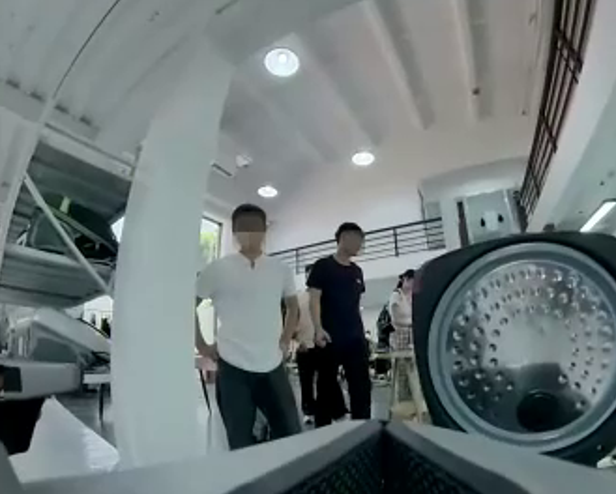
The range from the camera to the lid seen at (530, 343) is 22.4 cm.
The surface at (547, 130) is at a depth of 272.5 cm.
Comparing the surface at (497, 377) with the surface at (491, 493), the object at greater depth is the surface at (497, 377).
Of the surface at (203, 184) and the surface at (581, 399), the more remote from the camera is the surface at (203, 184).
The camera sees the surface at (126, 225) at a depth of 109.9 cm.
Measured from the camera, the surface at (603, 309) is 18.5 cm away.
